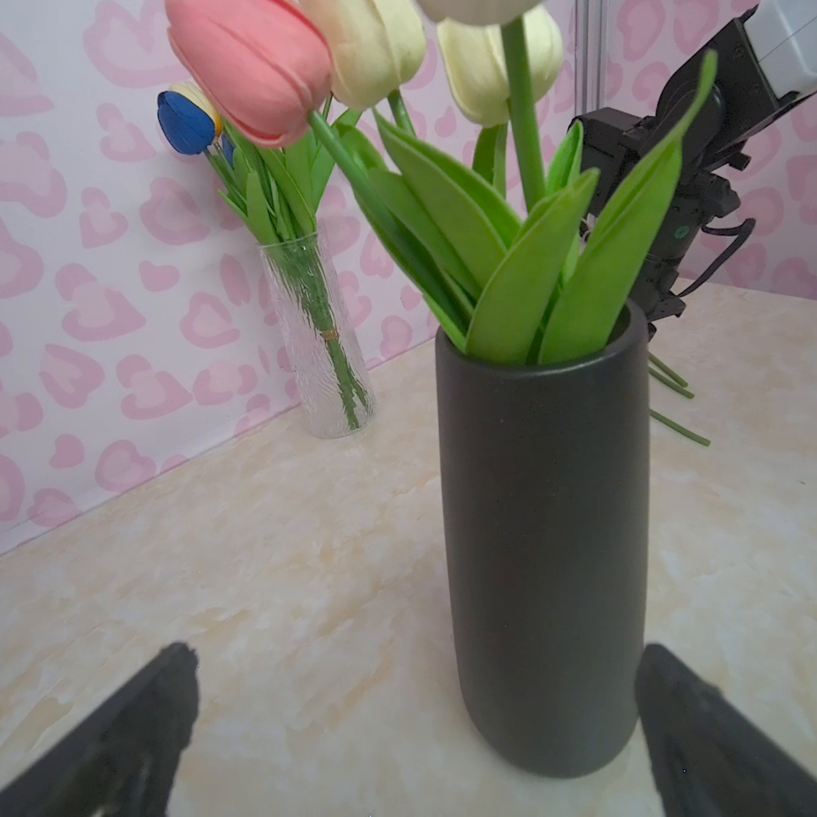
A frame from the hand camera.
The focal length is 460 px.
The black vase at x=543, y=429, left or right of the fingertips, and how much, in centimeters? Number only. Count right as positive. +4.1
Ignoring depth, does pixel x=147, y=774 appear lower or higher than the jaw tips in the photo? lower
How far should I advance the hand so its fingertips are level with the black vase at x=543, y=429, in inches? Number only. 2.2
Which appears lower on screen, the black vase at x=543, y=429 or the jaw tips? the jaw tips
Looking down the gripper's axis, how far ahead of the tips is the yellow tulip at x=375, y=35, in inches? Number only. 4.3
